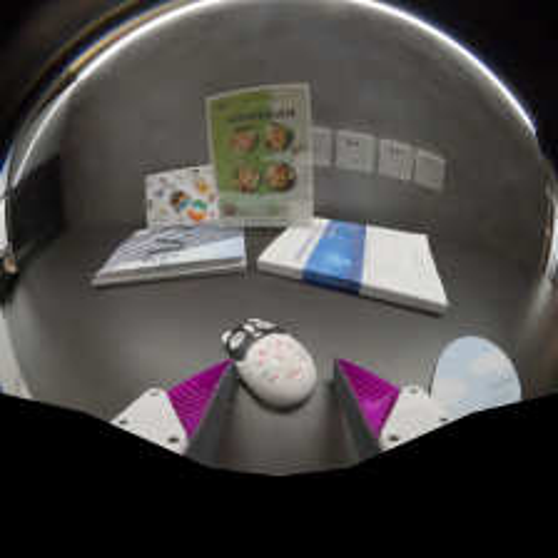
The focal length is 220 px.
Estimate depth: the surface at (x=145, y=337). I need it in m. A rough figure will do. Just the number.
0.22
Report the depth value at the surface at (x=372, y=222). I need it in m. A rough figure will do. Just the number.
0.50
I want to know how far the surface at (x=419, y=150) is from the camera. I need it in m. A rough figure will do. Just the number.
0.38
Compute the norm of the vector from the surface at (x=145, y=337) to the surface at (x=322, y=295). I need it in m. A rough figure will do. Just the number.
0.24
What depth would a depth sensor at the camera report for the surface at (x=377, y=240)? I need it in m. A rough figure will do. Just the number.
0.40
